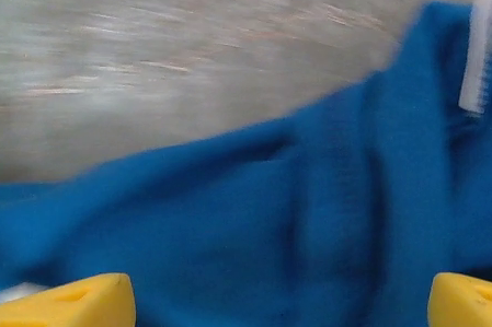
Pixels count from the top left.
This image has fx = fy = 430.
**Question:** How far must I push the gripper forward so the fingertips line up with the blue t-shirt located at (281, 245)? [inches]
**Answer:** 1.0 inches.

